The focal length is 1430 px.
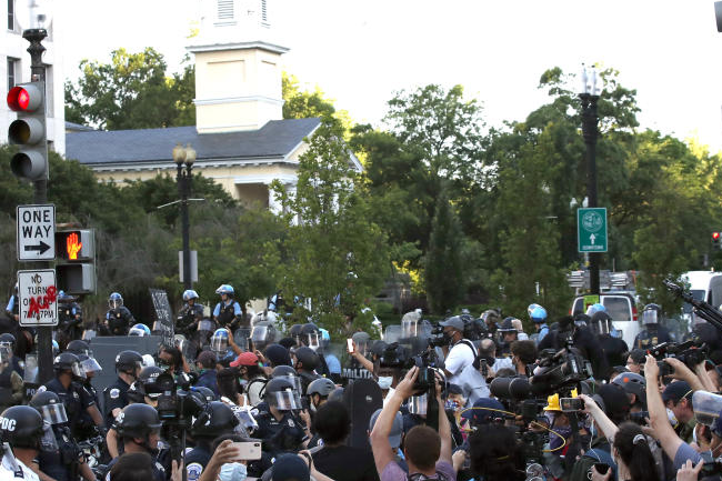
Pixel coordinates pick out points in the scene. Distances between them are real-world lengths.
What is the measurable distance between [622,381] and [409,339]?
9.35ft

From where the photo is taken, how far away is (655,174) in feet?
255

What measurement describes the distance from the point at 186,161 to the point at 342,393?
890 inches

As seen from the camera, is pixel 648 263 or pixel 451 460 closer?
pixel 451 460

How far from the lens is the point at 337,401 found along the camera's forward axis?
26.3 feet

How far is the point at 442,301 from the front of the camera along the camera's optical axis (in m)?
73.1

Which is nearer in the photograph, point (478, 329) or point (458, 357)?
point (458, 357)

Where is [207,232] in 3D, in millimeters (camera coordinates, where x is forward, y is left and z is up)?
(60718, 6560, 331)

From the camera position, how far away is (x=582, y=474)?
680cm

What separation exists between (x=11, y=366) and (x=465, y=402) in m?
6.27

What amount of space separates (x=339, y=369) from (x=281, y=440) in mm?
8850

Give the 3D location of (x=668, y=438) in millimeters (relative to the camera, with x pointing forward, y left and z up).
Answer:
(7195, -1530, -986)

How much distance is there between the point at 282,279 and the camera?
2821 cm

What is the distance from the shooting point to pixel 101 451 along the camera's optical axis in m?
13.1

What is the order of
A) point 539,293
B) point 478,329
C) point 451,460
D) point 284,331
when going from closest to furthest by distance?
point 451,460, point 478,329, point 284,331, point 539,293

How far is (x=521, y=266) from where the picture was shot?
32367 millimetres

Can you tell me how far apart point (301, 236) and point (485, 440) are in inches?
852

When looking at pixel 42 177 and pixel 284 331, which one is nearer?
pixel 42 177

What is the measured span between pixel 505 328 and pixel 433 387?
1192cm

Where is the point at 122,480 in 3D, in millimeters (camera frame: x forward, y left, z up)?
(6350, 1064, -1072)

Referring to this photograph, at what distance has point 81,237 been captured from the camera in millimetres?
12984

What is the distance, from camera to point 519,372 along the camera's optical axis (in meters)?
14.3

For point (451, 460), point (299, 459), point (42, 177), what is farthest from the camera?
point (42, 177)
